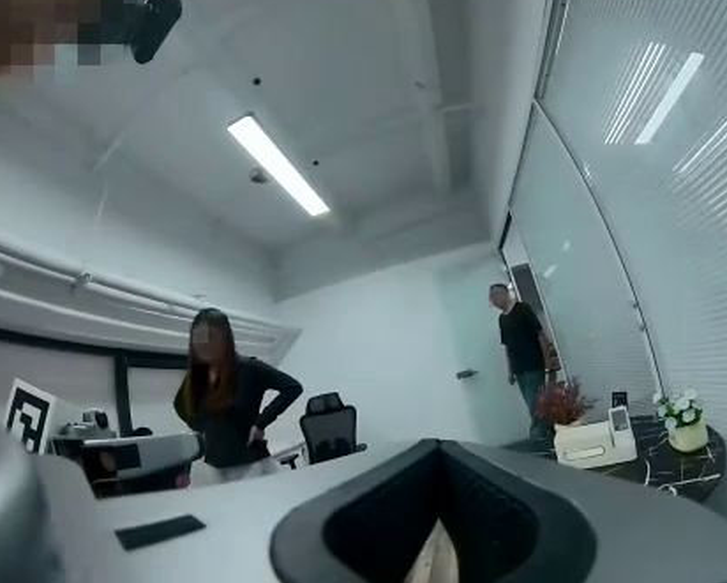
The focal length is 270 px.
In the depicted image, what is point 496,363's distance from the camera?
2.59 m

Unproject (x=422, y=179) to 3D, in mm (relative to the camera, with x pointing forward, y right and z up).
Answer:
(3298, 708, 1462)

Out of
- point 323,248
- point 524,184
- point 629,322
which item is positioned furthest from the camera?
point 323,248

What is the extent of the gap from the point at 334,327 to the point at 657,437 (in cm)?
328.4

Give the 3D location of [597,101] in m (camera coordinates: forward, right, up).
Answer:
(0.644, 0.808, 0.756)

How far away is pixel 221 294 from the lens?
10.189 ft

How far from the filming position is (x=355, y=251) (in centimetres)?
363.9

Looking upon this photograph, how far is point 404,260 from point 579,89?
266.9cm

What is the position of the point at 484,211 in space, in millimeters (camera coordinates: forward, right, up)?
(2952, 1412, 1004)

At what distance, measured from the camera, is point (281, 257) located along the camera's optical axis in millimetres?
4126

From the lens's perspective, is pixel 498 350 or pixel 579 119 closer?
pixel 579 119

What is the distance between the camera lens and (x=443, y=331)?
9.549ft

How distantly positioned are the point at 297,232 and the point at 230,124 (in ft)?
7.43

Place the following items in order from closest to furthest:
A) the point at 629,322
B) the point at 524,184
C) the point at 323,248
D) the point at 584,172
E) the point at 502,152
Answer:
1. the point at 629,322
2. the point at 584,172
3. the point at 524,184
4. the point at 502,152
5. the point at 323,248

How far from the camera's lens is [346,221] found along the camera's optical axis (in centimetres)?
368.4

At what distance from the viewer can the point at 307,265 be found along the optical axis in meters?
3.89

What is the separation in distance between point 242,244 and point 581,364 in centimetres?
391.3

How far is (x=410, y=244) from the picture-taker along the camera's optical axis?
3360mm

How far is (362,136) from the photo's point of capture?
258.6 cm

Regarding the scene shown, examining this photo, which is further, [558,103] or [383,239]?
[383,239]

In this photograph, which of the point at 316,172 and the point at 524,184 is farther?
the point at 316,172

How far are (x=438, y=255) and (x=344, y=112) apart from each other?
185.8 centimetres

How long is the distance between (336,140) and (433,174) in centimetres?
120.7
